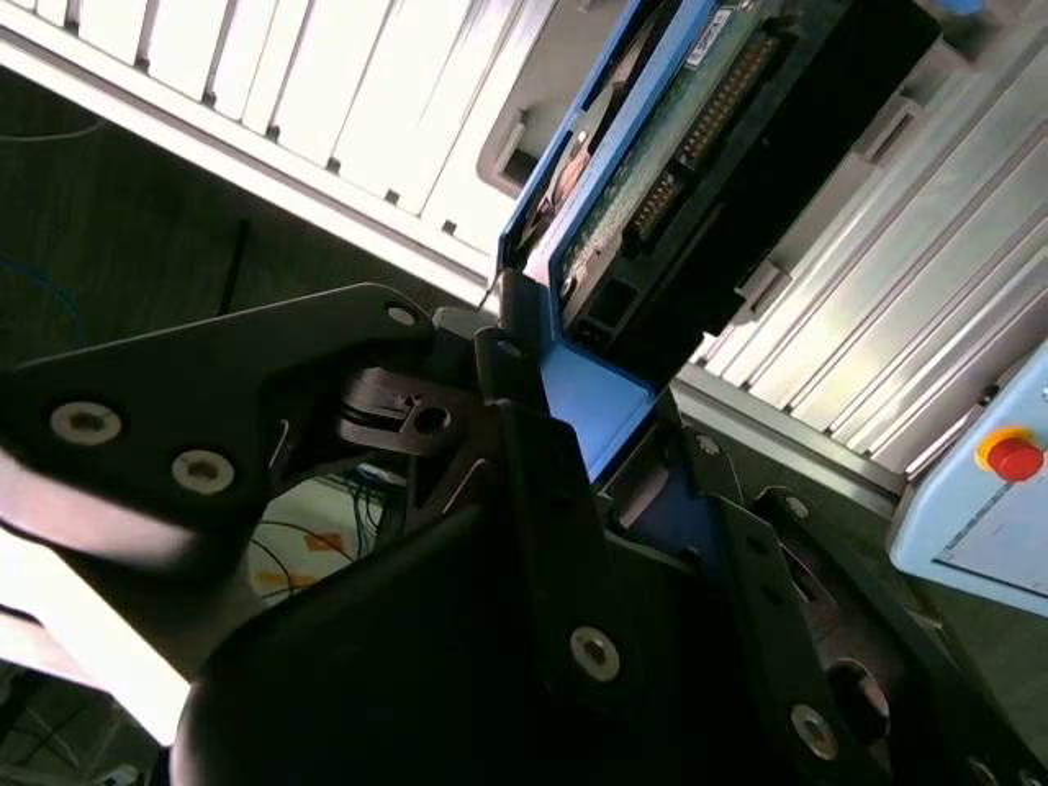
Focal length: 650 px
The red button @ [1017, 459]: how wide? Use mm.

About 30 mm.

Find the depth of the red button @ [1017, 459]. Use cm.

Roughly 42.1 cm.

